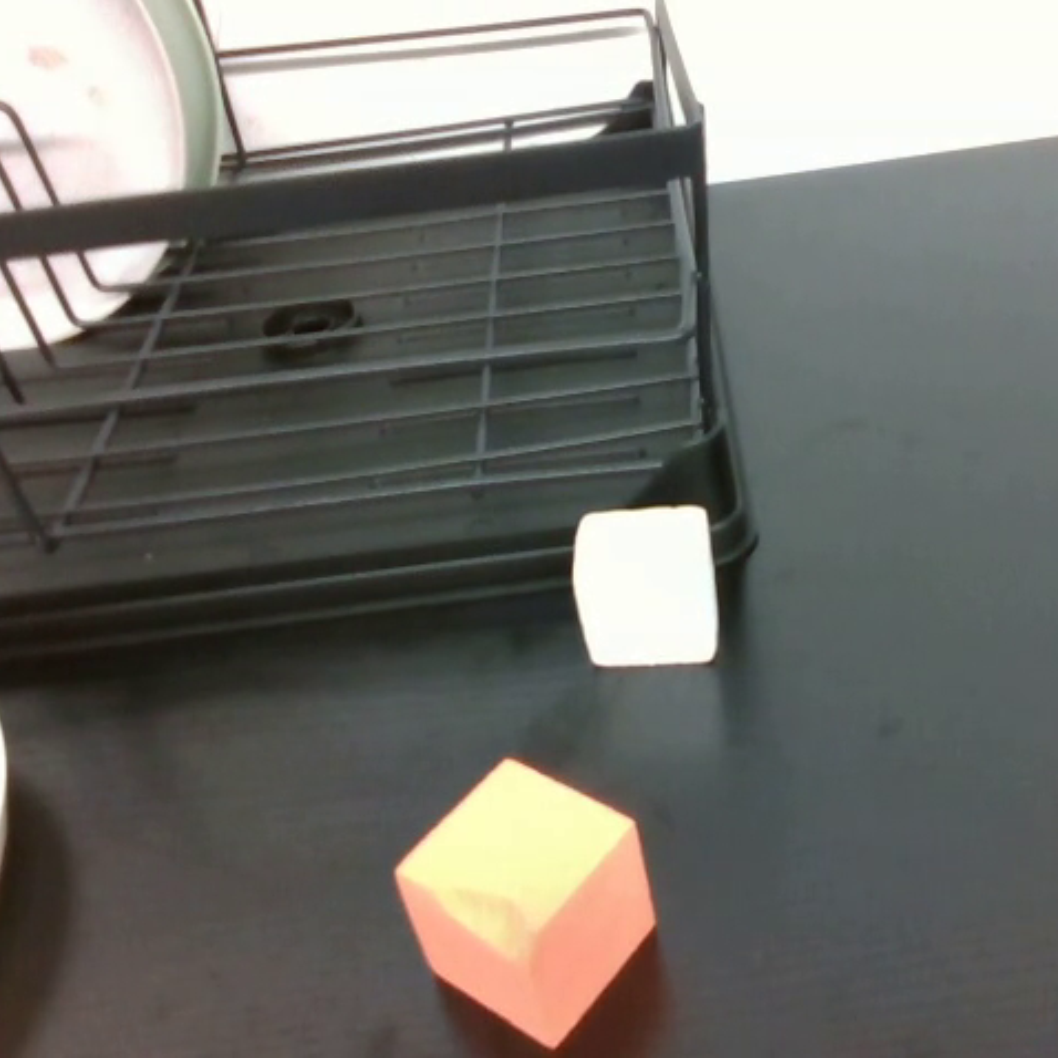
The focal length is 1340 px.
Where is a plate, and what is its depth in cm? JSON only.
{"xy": [107, 78], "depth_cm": 47.7}
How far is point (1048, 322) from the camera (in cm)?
49.1
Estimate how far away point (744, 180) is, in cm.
62.2
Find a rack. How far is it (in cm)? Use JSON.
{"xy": [317, 470], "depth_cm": 43.6}
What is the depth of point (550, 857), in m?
0.275
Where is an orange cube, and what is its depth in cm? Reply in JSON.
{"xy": [525, 890], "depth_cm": 27.0}
